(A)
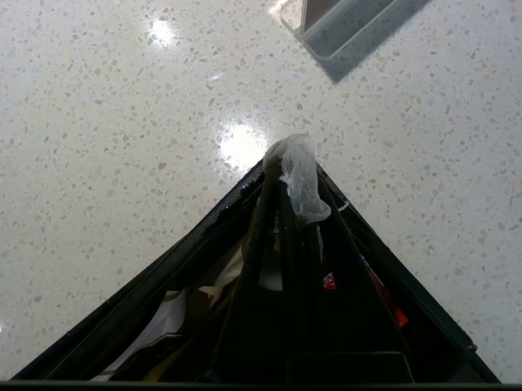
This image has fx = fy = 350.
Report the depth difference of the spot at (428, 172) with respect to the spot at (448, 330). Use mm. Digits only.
73
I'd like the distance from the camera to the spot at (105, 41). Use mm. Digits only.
237
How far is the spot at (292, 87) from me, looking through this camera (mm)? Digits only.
230
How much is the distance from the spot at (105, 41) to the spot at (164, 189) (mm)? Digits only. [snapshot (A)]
108
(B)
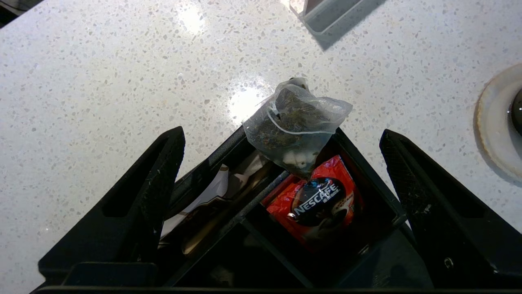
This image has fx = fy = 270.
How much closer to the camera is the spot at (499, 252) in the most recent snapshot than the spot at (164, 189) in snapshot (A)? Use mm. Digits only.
166
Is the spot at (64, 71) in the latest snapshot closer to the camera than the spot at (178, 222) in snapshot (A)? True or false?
False
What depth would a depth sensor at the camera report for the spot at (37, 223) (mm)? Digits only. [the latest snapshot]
256
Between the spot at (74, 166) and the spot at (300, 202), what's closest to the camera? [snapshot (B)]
spot at (300, 202)
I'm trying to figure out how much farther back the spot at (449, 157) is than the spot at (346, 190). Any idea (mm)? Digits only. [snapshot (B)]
46
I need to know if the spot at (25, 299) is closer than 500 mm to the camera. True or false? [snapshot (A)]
True
